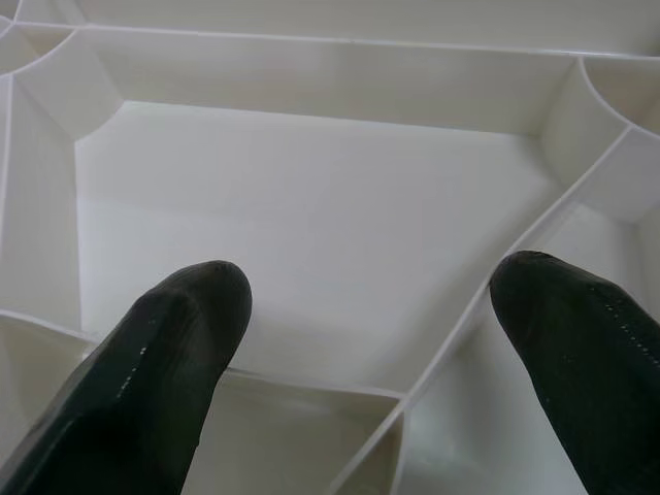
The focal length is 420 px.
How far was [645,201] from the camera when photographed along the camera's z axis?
12.5cm

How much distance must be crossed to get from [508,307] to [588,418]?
0.030 m

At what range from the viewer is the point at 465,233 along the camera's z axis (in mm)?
132

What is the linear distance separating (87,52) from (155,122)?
35 millimetres

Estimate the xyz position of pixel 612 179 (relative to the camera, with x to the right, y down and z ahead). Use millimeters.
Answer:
(85, -20, 126)

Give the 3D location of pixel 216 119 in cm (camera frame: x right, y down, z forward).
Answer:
(-4.8, -5.2, 17.3)

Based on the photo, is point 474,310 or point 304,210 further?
point 304,210

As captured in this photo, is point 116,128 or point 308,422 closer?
point 308,422

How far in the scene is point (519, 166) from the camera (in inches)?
5.71

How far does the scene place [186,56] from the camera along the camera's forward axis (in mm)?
158

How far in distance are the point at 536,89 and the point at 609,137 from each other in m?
0.030

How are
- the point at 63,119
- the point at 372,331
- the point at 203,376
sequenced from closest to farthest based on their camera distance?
1. the point at 203,376
2. the point at 372,331
3. the point at 63,119

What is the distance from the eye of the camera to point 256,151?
16.1cm

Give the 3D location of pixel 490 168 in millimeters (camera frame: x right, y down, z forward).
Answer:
(55, -27, 146)

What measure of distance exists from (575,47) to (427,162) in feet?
0.206

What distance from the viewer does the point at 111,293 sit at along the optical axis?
0.134 metres

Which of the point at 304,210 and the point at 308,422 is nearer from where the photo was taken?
the point at 308,422

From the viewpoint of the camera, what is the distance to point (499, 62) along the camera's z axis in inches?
5.32

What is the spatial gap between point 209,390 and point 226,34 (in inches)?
4.82

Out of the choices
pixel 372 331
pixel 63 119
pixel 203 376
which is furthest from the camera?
pixel 63 119

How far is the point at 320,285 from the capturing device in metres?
0.125

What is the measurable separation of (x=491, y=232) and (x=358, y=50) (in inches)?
2.95

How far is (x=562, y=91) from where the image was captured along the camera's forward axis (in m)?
0.138
